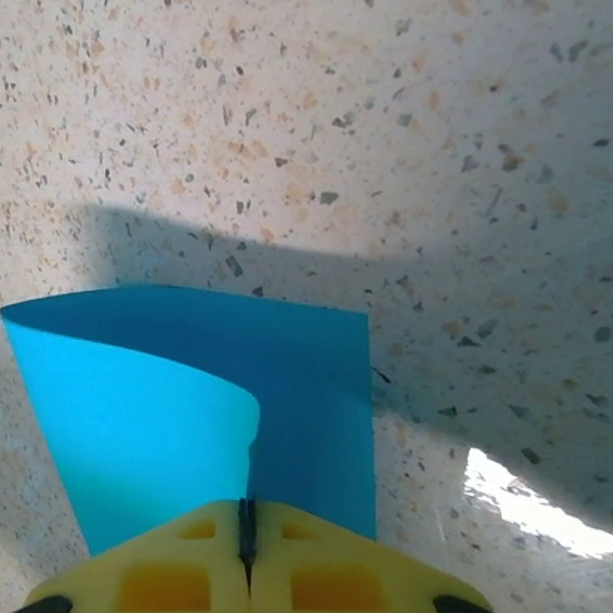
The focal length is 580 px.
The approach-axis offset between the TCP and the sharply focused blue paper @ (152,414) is 4 cm.
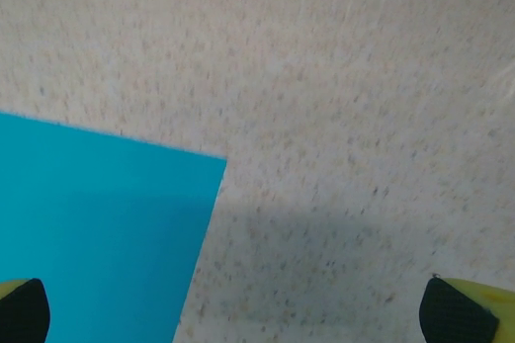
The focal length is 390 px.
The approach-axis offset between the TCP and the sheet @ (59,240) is 10 cm.
